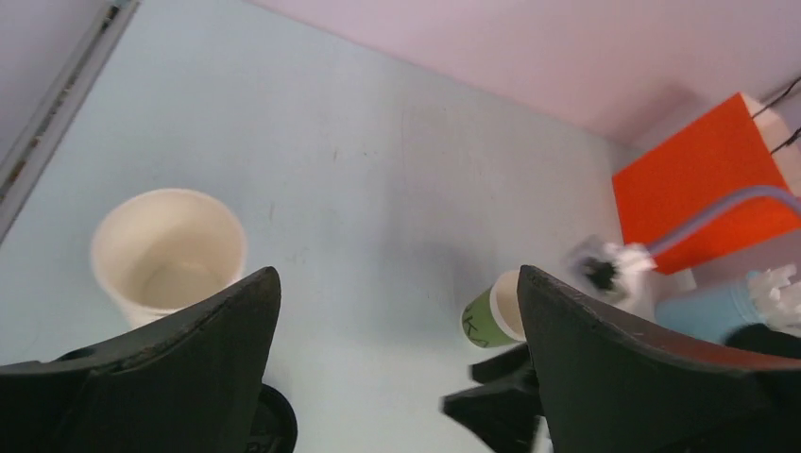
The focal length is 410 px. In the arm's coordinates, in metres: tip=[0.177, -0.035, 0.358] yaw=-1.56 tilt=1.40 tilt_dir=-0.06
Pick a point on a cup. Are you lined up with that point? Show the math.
Cup: pixel (168, 241)
Where the gripper would land if it went straight down: (279, 388)
Offset right in the picture ≈ -0.115 m
Offset up in the picture ≈ 0.090 m
Picture right, in the arm's axes = (cos(yaw), sin(yaw)) = (cos(-1.56), sin(-1.56)) = (0.011, -1.000)
Picture up, in the arm's axes = (-sin(yaw), cos(yaw)) = (1.000, 0.011)
Move = offset right × picture right + offset up × picture up = -0.115 × (0.011, -1.000) + 0.090 × (1.000, 0.011) = (0.089, 0.116) m
Goal = tip + move = (0.177, -0.035) + (0.089, 0.116) = (0.266, 0.081) m
Length of the move = √(0.089² + 0.116²) = 0.146 m
Lined up (within 0.02 m)? 0.146 ≥ 0.02, so no
